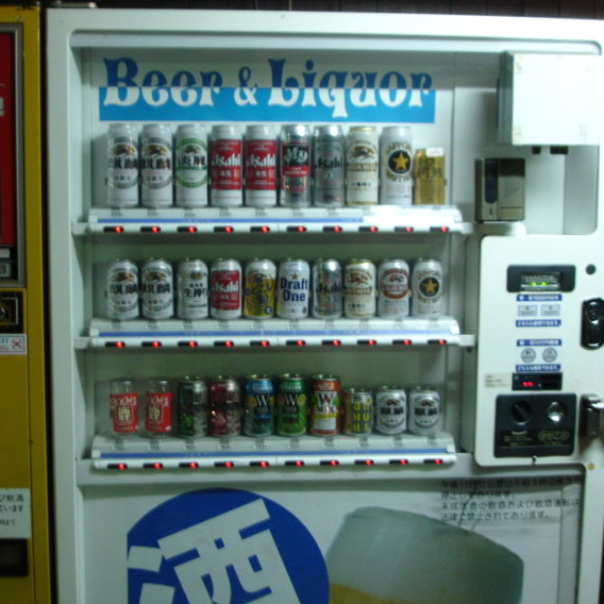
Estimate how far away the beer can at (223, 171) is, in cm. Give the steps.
Endpoints: (225, 124), (225, 207)
Actual size ≈ 27.0 cm
Size in the image = 207 − 124 = 83 px
Focal length ≈ 630 px
Distance from the camera = focal length × actual size / size in the image = 630 × 27.0 / 83 = 204.9 cm
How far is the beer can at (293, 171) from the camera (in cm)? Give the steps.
Endpoints: (295, 124), (295, 207)
Actual size ≈ 27.2 cm
Size in the image = 207 − 124 = 83 px
Distance from the camera = focal length × actual size / size in the image = 630 × 27.2 / 83 = 206.5 cm
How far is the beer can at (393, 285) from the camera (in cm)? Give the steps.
Endpoints: (393, 259), (394, 319)
Actual size ≈ 19.8 cm
Size in the image = √((394 − 393)² + (319 − 259)²) = 60 px
Distance from the camera = focal length × actual size / size in the image = 630 × 19.8 / 60 = 207.9 cm
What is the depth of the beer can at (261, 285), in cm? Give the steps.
Endpoints: (260, 259), (258, 319)
Actual size ≈ 19.9 cm
Size in the image = √((260 − 258)² + (319 − 259)²) = 60 px
Distance from the camera = focal length × actual size / size in the image = 630 × 19.9 / 60 = 208.9 cm
